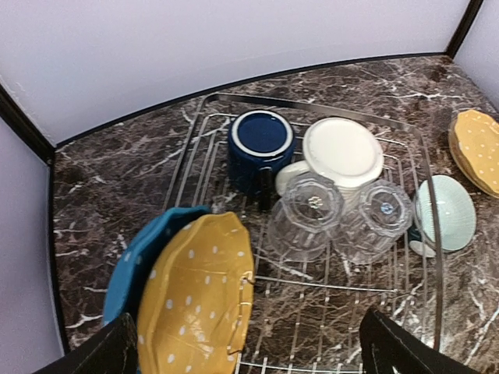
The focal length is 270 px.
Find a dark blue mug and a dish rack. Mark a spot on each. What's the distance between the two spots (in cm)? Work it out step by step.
Dark blue mug: at (262, 138), depth ≈ 30.4 cm
Dish rack: at (310, 305), depth ≈ 31.9 cm
Offset in the image plane ≈ 22.1 cm
Depth offset = 31.9 − 30.4 = 1.5 cm
Straight-line distance = √(offset in the image plane² + depth offset²) = √(22.1² + 1.5²) = 22.2 cm
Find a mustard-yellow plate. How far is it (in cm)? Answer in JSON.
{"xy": [195, 312], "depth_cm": 21.4}
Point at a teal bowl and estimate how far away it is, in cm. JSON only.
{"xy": [454, 202], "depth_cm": 30.6}
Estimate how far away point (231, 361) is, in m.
0.26
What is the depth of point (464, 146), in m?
0.39
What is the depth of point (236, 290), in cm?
29.2
